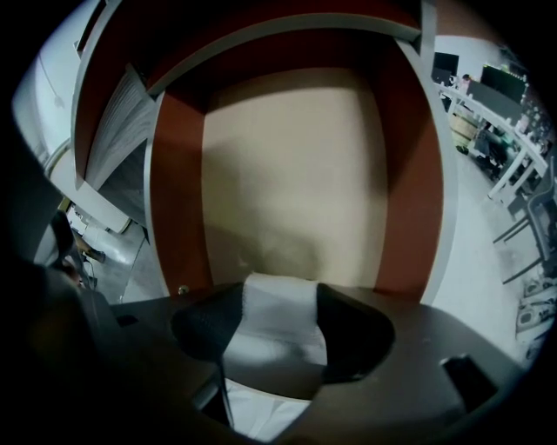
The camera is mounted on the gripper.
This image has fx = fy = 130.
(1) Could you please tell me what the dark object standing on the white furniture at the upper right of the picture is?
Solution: It is a computer monitor.
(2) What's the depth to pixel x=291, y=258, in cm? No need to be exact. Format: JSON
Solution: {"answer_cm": 11}
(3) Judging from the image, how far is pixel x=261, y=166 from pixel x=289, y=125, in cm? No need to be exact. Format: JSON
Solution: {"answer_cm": 4}
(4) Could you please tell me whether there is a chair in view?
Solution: Yes, there is.
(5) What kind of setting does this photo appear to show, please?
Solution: An indoor office or lab-like room
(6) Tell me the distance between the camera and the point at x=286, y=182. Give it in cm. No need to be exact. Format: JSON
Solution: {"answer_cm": 11}
